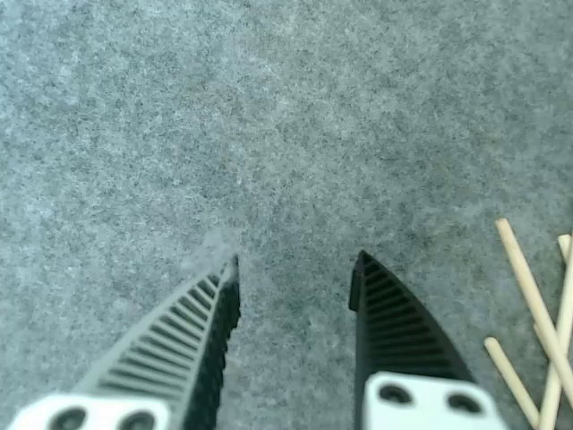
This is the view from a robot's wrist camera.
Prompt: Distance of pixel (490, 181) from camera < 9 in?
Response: Yes

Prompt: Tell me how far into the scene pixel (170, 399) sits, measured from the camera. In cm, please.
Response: ~7.7 cm

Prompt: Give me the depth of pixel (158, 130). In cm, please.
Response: ~16.4 cm

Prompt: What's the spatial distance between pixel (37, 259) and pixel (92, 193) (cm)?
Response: ~3.4 cm

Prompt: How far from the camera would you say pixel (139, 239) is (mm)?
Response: ~163 mm

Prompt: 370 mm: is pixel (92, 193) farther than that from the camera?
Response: No

